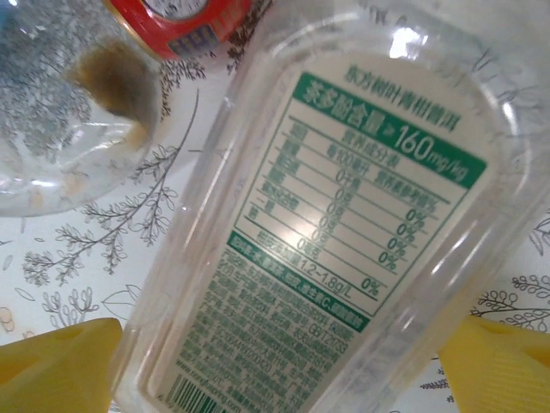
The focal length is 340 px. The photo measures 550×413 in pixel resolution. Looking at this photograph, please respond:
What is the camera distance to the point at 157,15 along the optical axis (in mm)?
77

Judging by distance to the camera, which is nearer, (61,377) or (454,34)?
(61,377)

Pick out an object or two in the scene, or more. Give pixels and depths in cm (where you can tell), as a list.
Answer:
- green-and-white label [344, 215]
- red label [172, 17]: 7.9 cm

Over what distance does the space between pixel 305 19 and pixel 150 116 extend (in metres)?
0.067

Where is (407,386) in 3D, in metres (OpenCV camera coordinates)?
(0.043, 0.059, 0.109)

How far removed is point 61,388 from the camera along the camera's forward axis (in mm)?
68

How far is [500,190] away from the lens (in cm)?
9.4

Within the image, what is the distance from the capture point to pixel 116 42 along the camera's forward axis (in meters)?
0.130

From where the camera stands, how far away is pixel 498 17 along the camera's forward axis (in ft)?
0.292

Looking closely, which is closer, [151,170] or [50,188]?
[151,170]

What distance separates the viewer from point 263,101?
0.373 feet

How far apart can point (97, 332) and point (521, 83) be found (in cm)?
12.7

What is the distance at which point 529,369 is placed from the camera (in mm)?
62

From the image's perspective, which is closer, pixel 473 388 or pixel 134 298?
pixel 473 388

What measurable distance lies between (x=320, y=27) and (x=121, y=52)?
0.258 ft

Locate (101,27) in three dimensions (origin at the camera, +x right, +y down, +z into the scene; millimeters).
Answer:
(-70, -71, 132)

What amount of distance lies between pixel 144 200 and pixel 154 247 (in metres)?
0.019

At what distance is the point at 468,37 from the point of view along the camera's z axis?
0.092 metres
